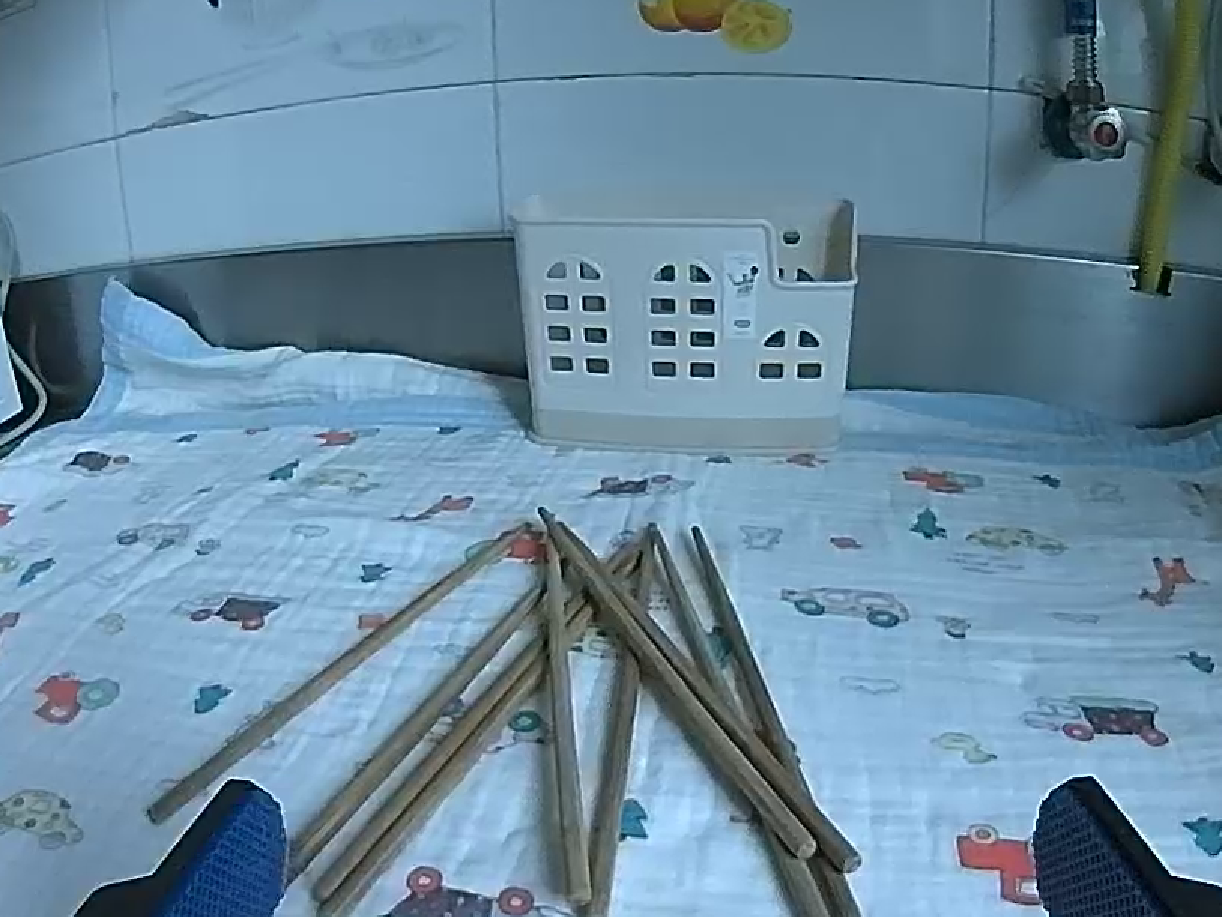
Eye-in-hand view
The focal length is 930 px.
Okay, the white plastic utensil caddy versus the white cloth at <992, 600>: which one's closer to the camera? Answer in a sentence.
In this photo, of the white plastic utensil caddy and the white cloth at <992, 600>, the one closer to the camera is the white cloth.
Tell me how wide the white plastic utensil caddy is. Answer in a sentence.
Width-wise, the white plastic utensil caddy comes in at 19 centimetres.
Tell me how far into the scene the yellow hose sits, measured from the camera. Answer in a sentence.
Relative to the camera, the yellow hose sits at a depth of 47 centimetres.
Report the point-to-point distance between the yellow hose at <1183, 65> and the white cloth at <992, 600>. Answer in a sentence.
The segment joining the yellow hose at <1183, 65> and the white cloth at <992, 600> has a length of 39 centimetres.
